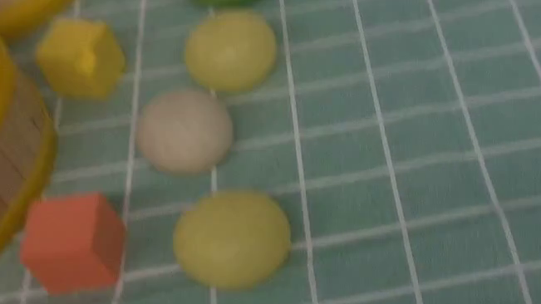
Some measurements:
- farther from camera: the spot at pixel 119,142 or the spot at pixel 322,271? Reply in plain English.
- Probably the spot at pixel 119,142.
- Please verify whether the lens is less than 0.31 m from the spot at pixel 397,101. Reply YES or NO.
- NO
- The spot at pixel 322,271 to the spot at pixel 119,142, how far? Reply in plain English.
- I get 0.162 m.
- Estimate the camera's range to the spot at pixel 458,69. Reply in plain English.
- It's roughly 0.434 m from the lens.
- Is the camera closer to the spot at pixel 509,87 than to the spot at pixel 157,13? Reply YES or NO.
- YES
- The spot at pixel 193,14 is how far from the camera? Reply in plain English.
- Maybe 0.531 m.
